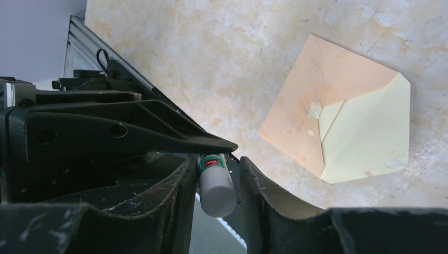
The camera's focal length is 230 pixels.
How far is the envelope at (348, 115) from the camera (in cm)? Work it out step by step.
Actual size ~ 16.1 cm
Edges: (317, 175), (377, 63)
Size in the image = sqrt((377 - 317)**2 + (175 - 63)**2) = 127 px
Depth = focal length * actual size / size in the image = 230 * 16.1 / 127 = 29.2 cm
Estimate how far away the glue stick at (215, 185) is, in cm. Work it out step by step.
Actual size ~ 1.9 cm
Edges: (199, 186), (233, 184)
Size in the image = sqrt((233 - 199)**2 + (186 - 184)**2) = 34 px
Depth = focal length * actual size / size in the image = 230 * 1.9 / 34 = 12.9 cm
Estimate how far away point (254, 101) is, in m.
0.36
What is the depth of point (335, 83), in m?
0.29
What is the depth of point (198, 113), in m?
0.42
